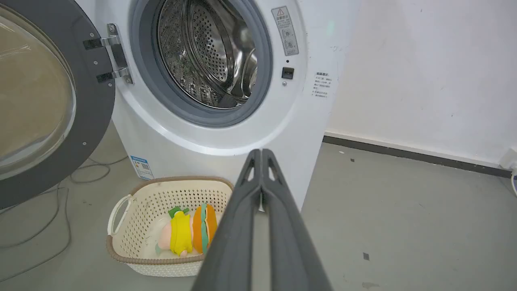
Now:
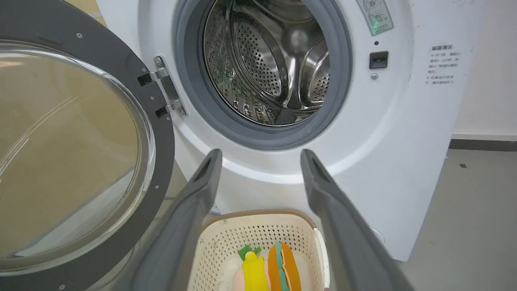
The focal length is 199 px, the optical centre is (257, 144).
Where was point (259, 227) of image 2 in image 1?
[190, 191]
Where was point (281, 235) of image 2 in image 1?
[208, 199]
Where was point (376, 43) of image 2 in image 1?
[287, 61]
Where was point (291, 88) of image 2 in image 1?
[235, 77]
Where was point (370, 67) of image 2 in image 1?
[282, 76]
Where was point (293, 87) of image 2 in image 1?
[238, 77]
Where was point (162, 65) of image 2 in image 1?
[115, 33]
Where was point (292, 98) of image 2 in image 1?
[235, 86]
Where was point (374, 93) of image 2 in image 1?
[283, 95]
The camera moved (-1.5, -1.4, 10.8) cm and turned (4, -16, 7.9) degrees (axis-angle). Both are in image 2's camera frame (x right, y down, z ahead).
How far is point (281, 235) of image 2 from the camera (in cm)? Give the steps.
Same point in image 1: (208, 199)
Lens distortion: small
Corrected for the turn = (208, 199) rotated by (-4, 16, -7.9) degrees = (273, 215)
Disparity in y = 215 - 235 = -20 px
Pixels from centre = 215 - 144 = 71 px
Depth = (focal length * move down - pixels from centre * move ahead) / disparity = (199 * (-1.4) - 71 * 10.8) / (-20) = (-278.6 - 766.8) / (-20) = -1045.4 / (-20) = 52.3 cm
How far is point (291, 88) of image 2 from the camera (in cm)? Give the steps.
Same point in image 1: (235, 77)
Lens distortion: small
Corrected for the turn = (235, 77) rotated by (-4, 16, -7.9) degrees = (283, 92)
Disparity in x = 283 - 291 = -8 px, too small to triangulate
Depth by eye: about 73.5 cm
